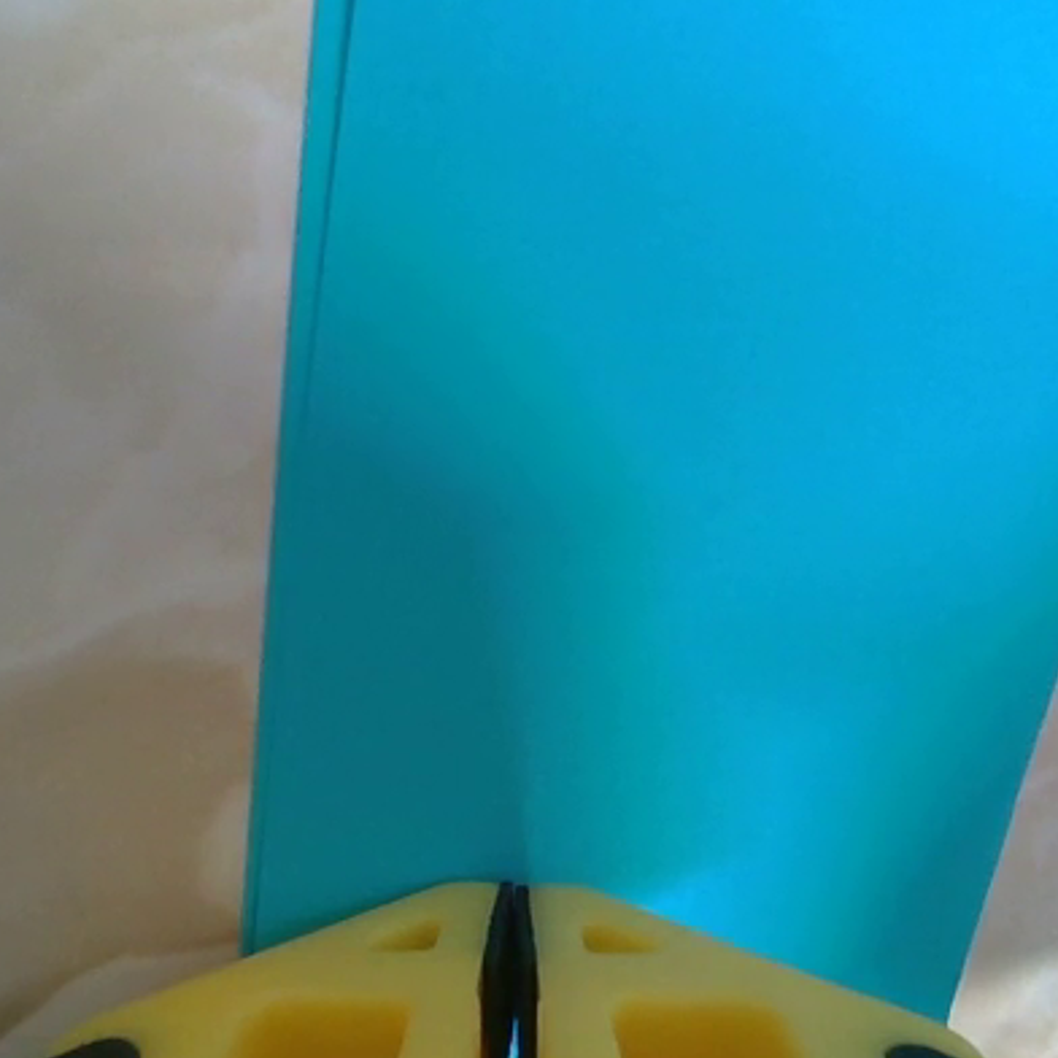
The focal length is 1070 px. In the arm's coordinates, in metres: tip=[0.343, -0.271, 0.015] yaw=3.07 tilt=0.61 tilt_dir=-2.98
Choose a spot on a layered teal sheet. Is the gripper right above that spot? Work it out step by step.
Layered teal sheet: pixel (748, 225)
Where the gripper would land: (502, 927)
Offset right in the image ~ 0.022 m
Offset up in the image ~ 0.060 m
Image right, in the arm's axes = (cos(yaw), sin(yaw)) = (cos(3.07), sin(3.07)) = (-0.997, 0.072)
Image up, in the arm's axes = (-sin(yaw), cos(yaw)) = (-0.072, -0.997)
Move = offset right * image right + offset up * image up = 0.022 * (-0.997, 0.072) + 0.060 * (-0.072, -0.997) = (-0.026, -0.058) m
Goal = tip + move = (0.343, -0.271) + (-0.026, -0.058) = (0.317, -0.329) m
Length of the move = sqrt((-0.026)**2 + (-0.058)**2) = 0.064 m
Lined up (within 0.02 m)? 0.064 >= 0.02, so no
